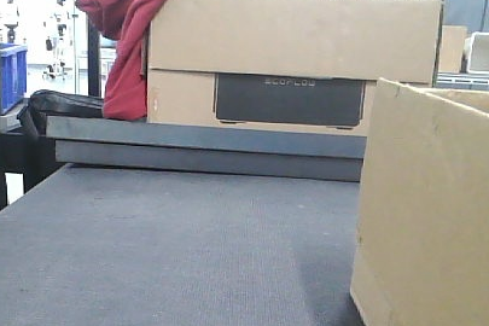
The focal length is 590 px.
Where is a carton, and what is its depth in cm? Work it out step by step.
Position in the image: (281, 62)
Opposite edges: (149, 55), (433, 69)
Size in the image = √((433 − 149)² + (69 − 55)²) = 284 px
Real size ≈ 45.2 cm
Distance = focal length × real size / size in the image = 590 × 45.2 / 284 = 93.9 cm
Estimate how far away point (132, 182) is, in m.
0.918
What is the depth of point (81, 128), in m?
0.972
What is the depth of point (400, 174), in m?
0.414
